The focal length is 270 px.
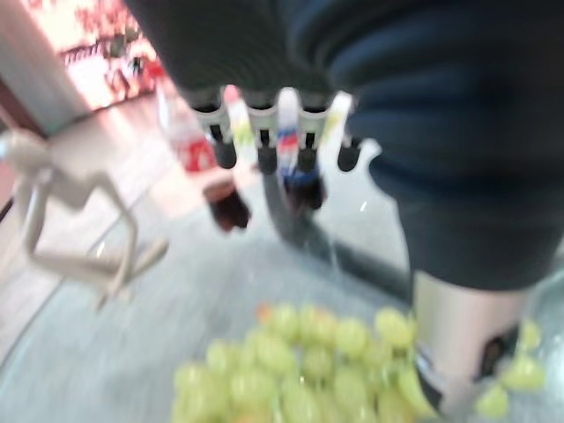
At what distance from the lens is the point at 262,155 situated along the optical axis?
0.561 feet

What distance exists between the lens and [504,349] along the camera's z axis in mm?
67

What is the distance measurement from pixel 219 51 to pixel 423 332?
0.094 meters

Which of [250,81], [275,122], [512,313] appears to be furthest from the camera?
[275,122]

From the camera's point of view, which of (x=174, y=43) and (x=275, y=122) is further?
(x=275, y=122)

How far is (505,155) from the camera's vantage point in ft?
0.147

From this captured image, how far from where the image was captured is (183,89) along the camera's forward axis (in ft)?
0.281

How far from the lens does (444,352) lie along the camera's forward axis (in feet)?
0.241

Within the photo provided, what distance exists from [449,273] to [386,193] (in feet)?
0.074

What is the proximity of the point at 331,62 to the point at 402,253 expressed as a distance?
12.29 inches

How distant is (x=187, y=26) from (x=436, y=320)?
0.094 m

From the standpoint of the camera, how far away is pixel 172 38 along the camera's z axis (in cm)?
6.6

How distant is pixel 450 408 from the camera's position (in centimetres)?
8.6

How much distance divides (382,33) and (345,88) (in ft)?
0.054

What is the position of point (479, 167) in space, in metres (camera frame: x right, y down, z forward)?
(0.033, -0.011, 0.047)

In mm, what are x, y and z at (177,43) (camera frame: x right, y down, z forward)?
(-27, -47, 68)

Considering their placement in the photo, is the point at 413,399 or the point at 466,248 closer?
the point at 466,248

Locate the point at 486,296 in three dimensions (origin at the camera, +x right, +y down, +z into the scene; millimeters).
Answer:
(43, 14, 59)

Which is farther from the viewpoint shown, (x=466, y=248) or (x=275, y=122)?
(x=275, y=122)

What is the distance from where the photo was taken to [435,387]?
8.3 centimetres

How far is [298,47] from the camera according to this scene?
2.33 inches

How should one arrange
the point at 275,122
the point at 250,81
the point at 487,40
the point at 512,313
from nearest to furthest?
the point at 487,40 < the point at 512,313 < the point at 250,81 < the point at 275,122
